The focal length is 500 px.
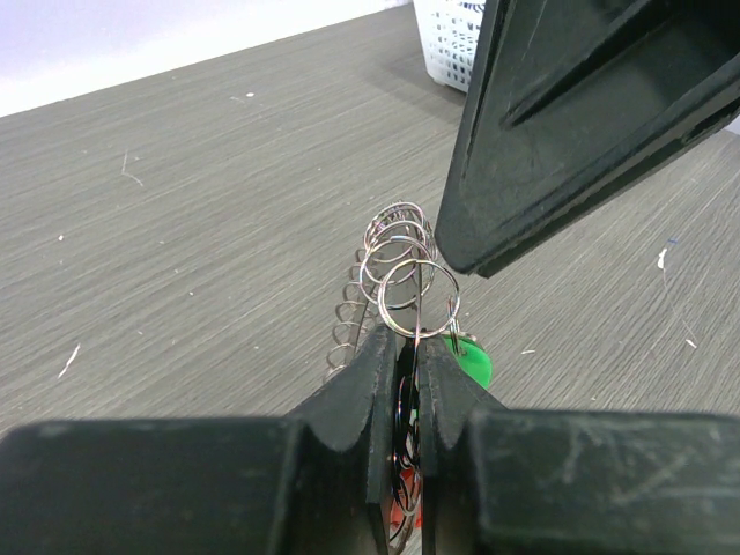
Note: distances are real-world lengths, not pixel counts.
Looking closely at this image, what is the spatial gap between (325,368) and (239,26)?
0.532 m

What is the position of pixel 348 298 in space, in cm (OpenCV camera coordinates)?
(-1.5, 1.6, 36.6)

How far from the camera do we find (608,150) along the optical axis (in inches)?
4.12

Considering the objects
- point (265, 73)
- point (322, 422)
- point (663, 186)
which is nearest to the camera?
point (322, 422)

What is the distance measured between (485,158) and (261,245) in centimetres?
30.7

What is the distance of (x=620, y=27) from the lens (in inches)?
3.87

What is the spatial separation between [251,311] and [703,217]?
16.25 inches

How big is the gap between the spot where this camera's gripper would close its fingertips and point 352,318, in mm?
204

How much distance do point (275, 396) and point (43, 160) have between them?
1.110 ft

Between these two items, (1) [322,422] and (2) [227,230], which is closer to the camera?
(1) [322,422]

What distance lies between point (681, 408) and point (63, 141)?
0.568 meters

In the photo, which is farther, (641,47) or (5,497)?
(641,47)

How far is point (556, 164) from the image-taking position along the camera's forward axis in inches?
4.32

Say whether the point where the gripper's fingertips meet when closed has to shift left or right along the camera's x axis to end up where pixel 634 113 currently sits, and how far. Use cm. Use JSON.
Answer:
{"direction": "right", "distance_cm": 4.6}

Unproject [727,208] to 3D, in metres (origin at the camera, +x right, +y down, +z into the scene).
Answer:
(0.348, -0.067, 0.454)

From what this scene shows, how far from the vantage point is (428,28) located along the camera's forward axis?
543 mm

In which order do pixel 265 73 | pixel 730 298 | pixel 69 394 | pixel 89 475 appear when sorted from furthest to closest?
pixel 265 73, pixel 730 298, pixel 69 394, pixel 89 475

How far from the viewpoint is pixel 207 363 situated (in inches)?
12.93

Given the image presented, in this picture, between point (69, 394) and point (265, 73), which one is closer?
point (69, 394)

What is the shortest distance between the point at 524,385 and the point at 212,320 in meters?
0.215

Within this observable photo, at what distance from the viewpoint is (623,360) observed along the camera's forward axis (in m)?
0.332

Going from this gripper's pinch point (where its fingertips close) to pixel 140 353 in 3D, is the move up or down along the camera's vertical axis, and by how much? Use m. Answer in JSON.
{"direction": "down", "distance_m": 0.030}

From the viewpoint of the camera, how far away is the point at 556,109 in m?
0.110

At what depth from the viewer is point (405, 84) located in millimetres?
603

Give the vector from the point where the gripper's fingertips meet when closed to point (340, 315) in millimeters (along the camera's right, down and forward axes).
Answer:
(-31, 7, 202)

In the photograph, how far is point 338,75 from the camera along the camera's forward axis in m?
0.611

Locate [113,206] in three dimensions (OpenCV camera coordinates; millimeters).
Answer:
(-211, -59, 433)
